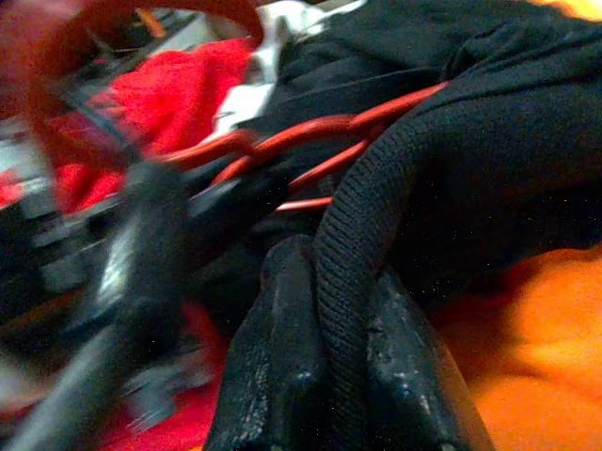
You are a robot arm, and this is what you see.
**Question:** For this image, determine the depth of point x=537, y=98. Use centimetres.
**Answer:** 8 centimetres

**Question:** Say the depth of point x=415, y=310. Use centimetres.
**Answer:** 7 centimetres

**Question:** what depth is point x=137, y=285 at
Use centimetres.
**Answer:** 6 centimetres

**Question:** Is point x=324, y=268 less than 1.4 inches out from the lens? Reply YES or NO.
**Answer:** NO

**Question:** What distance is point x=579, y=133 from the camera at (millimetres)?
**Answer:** 80 millimetres

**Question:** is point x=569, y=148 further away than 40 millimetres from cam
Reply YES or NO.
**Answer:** YES

